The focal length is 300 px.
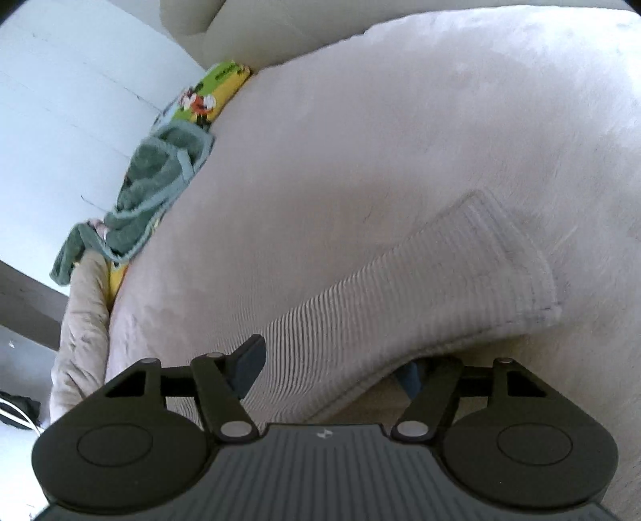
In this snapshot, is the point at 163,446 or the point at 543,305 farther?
the point at 543,305

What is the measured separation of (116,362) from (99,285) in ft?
1.302

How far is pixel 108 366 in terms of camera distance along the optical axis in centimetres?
65.6

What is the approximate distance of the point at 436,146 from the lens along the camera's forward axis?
0.718 ft

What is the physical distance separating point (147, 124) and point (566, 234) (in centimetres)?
231.2

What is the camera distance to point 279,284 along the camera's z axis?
10.86 inches

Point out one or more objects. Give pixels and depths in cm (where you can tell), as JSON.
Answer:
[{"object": "finely striped grey-and-white garment", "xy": [440, 280]}, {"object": "beige bed sheet", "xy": [360, 140], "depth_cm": 28.6}, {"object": "cartoon-print cloth", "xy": [208, 95], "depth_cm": 79.5}, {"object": "crumpled green towel", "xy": [160, 180], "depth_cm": 71.3}, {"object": "bunched beige duvet", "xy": [83, 320], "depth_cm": 72.2}, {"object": "pale cushion", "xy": [261, 24]}]

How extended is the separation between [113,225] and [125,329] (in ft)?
1.301

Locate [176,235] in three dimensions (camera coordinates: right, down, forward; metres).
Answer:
(-0.309, -0.081, 0.557)

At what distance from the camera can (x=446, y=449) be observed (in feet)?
0.160

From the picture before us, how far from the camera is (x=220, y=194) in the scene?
1.545ft

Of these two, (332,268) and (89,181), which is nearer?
(332,268)

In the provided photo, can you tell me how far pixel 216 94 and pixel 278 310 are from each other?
0.878 m

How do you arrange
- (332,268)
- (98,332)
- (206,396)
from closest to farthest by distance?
(206,396)
(332,268)
(98,332)

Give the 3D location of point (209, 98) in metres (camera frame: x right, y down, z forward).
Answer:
(-0.383, -0.571, 0.797)

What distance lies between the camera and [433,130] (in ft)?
0.748

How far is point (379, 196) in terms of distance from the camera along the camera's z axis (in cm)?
23.6

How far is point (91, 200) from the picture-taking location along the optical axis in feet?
5.273
